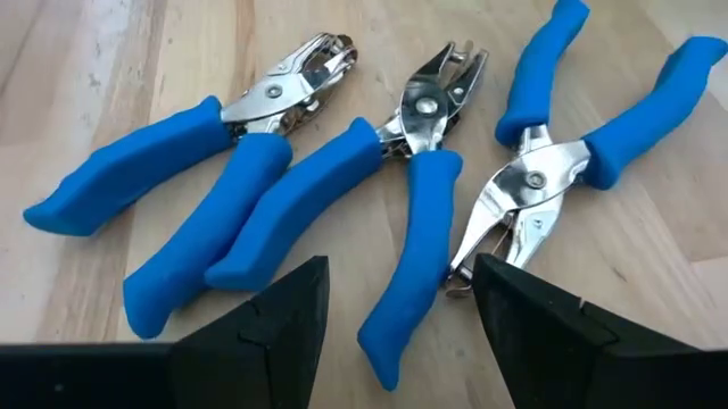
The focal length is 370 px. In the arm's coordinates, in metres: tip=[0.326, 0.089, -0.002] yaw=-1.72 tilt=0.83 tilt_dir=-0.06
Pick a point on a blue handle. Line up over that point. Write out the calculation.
Blue handle: pixel (405, 301)
Going straight down, the gripper lands at: (402, 273)
Offset right in the image ~ 0.000 m
Offset up in the image ~ -0.008 m
Image right, in the arm's axes = (cos(yaw), sin(yaw)) = (cos(-1.72), sin(-1.72)) = (-0.149, -0.989)
Image up, in the arm's axes = (-sin(yaw), cos(yaw)) = (0.989, -0.149)
Move = offset right * image right + offset up * image up = 0.000 * (-0.149, -0.989) + (-0.008) * (0.989, -0.149) = (-0.008, 0.001) m
New position = tip + move = (0.326, 0.089) + (-0.008, 0.001) = (0.318, 0.090) m
Distance to move = sqrt((-0.008)**2 + 0.001**2) = 0.008 m
Lined up before the move (within 0.02 m)? 0.008 < 0.02, so yes
